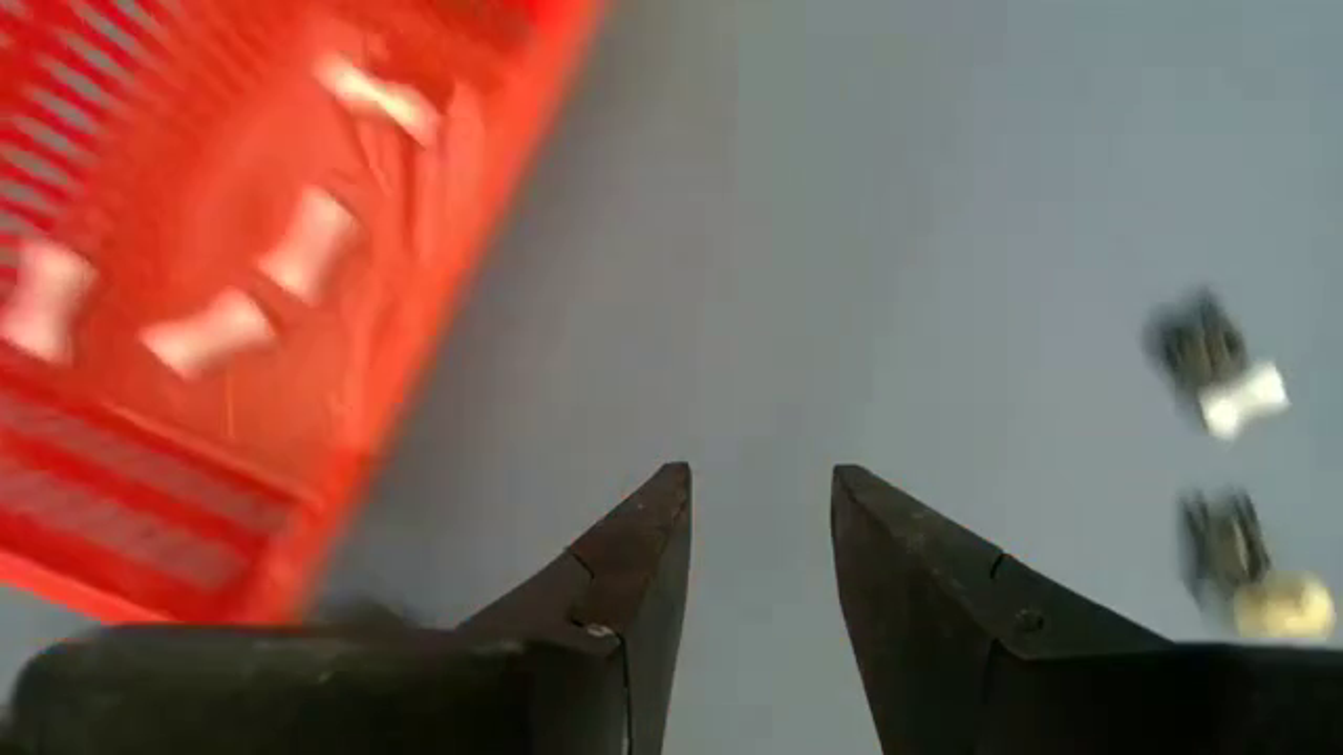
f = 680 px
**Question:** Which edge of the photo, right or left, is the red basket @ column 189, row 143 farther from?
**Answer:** right

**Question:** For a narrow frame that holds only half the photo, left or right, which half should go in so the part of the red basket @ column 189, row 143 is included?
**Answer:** left

